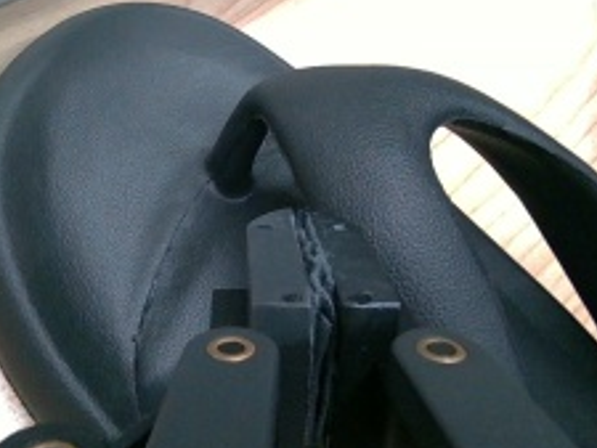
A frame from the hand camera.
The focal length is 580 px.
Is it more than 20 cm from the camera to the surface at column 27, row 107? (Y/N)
N
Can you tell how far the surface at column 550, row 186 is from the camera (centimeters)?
11.5 cm
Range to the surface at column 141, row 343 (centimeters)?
11.3 cm
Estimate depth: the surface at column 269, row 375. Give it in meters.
0.066 m
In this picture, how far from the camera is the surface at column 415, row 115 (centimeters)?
10.6 cm
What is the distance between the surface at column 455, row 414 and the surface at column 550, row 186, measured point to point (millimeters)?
68 mm
